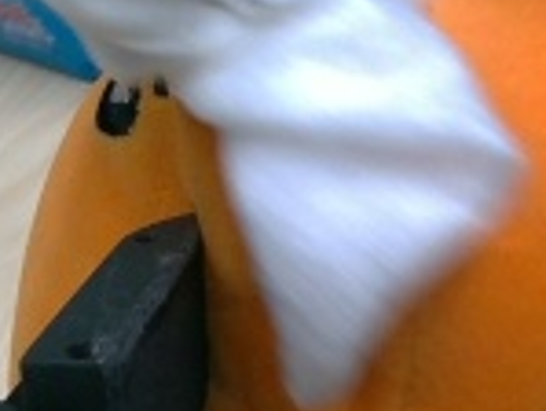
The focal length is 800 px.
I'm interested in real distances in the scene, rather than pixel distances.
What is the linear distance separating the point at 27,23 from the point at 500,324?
253 millimetres

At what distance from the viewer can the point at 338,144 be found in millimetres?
72

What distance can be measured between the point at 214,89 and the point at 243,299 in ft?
0.070

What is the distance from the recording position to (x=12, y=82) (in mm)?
306

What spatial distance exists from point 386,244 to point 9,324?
0.575 ft

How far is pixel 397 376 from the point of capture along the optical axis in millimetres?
72

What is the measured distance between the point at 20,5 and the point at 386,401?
0.812 feet

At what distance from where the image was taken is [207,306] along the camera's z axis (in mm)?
85

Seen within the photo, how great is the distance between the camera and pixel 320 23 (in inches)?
2.82

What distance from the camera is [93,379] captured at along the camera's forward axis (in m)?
0.065

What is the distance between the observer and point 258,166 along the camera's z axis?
0.074 m

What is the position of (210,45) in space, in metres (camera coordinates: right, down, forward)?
(-0.005, -0.014, 0.071)

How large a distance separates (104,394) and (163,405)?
1.0 centimetres

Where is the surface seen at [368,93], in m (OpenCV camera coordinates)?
(0.009, -0.010, 0.070)

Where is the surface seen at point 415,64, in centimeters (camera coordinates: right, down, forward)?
(1.3, -1.3, 7.2)

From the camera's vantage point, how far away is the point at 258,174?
0.243 feet

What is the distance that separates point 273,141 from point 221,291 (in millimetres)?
18

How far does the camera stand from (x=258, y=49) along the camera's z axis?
7.1 centimetres
